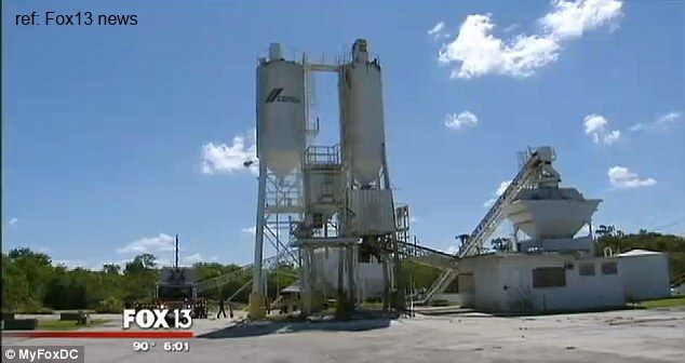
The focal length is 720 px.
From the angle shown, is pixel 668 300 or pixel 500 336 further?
pixel 668 300

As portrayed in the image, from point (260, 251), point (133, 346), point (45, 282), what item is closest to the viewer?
point (133, 346)

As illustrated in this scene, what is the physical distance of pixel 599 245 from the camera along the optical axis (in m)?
68.6

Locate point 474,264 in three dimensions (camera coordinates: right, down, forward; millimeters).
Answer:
(8842, 5522, 47875)

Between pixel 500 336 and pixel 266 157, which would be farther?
pixel 266 157

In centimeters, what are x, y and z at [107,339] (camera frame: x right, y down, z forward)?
(-848, 571, 2586)

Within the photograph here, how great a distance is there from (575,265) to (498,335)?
71.8 ft

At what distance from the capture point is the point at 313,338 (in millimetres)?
25500

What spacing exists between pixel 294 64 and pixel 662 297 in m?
31.1

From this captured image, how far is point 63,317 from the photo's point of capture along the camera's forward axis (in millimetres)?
46500

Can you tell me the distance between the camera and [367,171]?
44.2 meters

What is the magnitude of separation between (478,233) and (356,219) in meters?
13.3

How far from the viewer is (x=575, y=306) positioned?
142 feet

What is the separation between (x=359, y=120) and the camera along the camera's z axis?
44125mm

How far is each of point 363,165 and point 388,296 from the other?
8.15 m

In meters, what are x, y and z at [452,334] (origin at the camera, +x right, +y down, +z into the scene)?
(3.90, 5.44, 25.50)

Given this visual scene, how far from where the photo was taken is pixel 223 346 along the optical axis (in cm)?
2270

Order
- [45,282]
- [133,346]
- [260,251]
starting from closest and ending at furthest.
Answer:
[133,346]
[260,251]
[45,282]

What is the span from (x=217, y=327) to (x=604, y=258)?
81.1 ft

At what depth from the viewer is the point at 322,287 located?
48250 mm

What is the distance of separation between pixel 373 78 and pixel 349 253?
11.3 meters

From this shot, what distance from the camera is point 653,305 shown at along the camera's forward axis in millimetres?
41562

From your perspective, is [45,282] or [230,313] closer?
[230,313]
